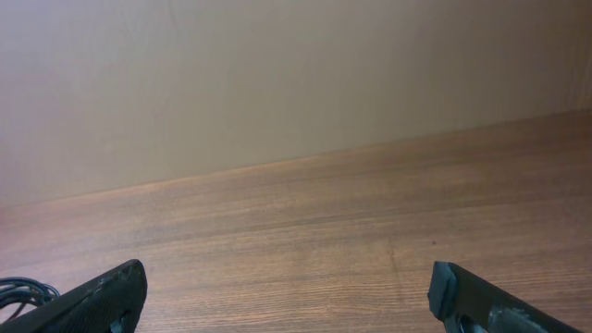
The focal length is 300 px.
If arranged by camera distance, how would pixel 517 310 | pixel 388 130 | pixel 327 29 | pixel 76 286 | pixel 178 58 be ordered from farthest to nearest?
pixel 388 130, pixel 178 58, pixel 327 29, pixel 76 286, pixel 517 310

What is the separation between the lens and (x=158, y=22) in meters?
0.532

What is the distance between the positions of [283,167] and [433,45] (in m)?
0.353

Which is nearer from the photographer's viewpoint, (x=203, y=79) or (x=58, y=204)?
(x=203, y=79)

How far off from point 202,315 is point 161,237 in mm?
194

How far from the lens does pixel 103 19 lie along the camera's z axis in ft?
1.752

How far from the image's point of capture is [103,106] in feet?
1.995

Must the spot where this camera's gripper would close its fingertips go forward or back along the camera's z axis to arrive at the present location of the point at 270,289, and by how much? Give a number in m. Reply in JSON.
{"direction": "forward", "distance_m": 0.233}

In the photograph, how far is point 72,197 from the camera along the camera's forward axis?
2.293 feet

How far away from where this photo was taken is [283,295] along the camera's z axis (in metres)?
0.318

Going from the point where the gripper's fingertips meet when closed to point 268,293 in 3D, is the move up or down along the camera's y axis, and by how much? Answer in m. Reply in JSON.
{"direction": "down", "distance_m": 0.104}

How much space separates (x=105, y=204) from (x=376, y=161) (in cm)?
55.3

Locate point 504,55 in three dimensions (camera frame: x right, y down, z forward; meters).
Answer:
(0.377, -0.197, 0.529)

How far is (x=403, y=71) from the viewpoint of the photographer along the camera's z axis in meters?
0.551

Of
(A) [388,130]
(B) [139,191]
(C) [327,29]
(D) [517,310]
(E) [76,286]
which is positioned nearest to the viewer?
(D) [517,310]

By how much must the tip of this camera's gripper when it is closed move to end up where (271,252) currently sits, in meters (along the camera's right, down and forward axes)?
(-0.028, 0.076, 0.290)

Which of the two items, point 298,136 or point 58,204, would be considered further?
point 58,204

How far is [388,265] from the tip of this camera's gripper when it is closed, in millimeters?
262

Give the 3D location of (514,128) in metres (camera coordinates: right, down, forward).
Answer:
(0.411, -0.069, 0.551)

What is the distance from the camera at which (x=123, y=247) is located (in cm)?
46.4

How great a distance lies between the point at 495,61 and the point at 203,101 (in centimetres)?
54.7

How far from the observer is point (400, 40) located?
1.728 ft

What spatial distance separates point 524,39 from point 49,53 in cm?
86.6

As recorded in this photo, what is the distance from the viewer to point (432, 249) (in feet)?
1.088

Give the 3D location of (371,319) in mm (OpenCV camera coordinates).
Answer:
(71, 141, 272)

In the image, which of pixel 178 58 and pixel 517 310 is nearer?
pixel 517 310

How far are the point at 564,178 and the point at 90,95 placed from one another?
0.810m
